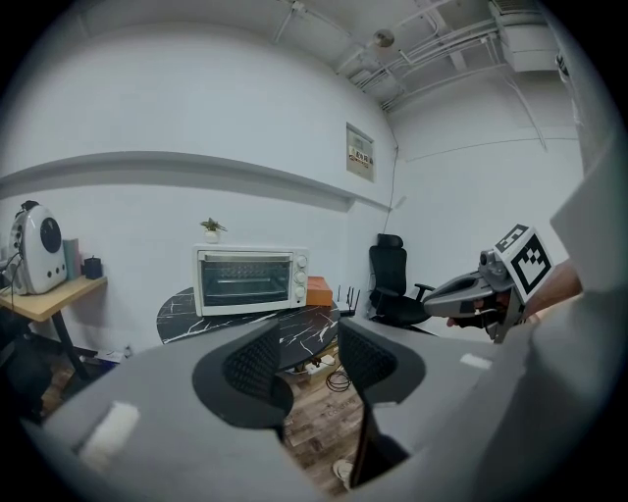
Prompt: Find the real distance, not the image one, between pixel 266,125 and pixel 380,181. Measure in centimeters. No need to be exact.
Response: 132

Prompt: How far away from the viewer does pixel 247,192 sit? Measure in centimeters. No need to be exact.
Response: 96

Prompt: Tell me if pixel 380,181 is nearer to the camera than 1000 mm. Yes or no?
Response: no

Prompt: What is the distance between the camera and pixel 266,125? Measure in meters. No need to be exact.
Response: 0.82

